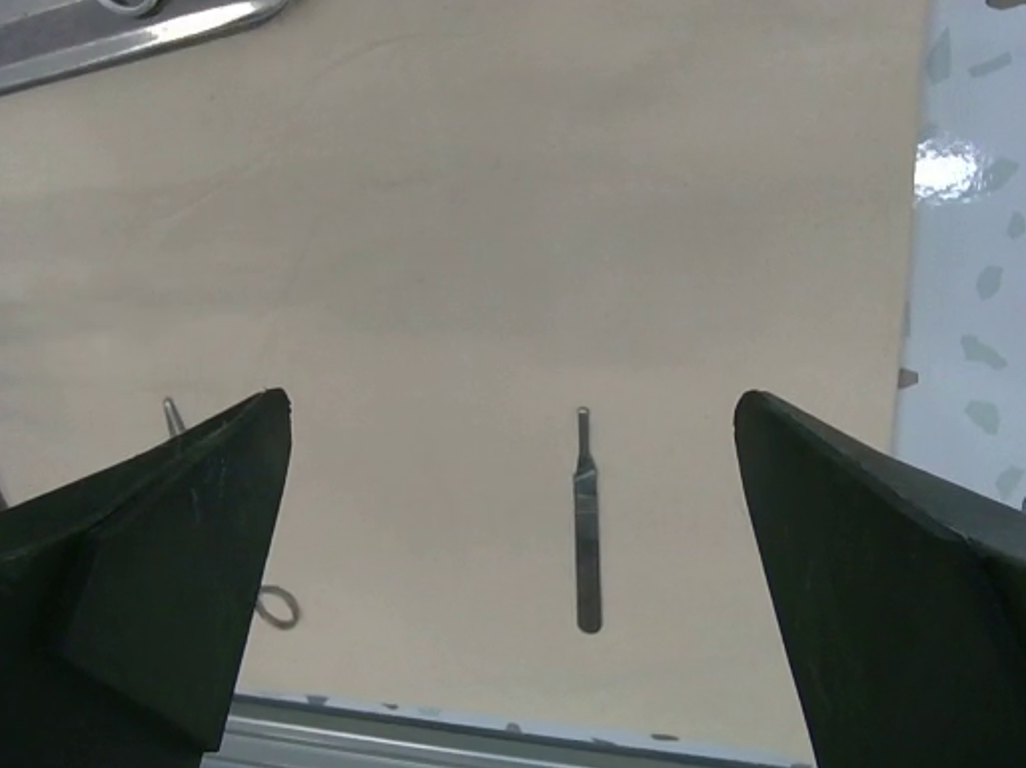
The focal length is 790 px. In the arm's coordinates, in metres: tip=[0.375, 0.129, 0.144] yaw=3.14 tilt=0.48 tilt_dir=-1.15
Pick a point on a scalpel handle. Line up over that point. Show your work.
Scalpel handle: pixel (583, 541)
Spot straight below the gripper: (598, 204)
Gap right in the image ≈ -0.001 m
Gap up in the image ≈ -0.153 m
Image right, in the arm's axes = (cos(yaw), sin(yaw)) = (cos(3.14), sin(3.14)) = (-1.000, 0.002)
Image up, in the arm's axes = (-sin(yaw), cos(yaw)) = (-0.002, -1.000)
Move = gap right · image right + gap up · image up = -0.001 · (-1.000, 0.002) + (-0.153) · (-0.002, -1.000) = (0.001, 0.153) m
New position = tip + move = (0.375, 0.129) + (0.001, 0.153) = (0.376, 0.282) m
Distance to move = √(0.001² + 0.153²) = 0.153 m
Already lined up (within 0.02 m)? 0.153 ≥ 0.02, so no
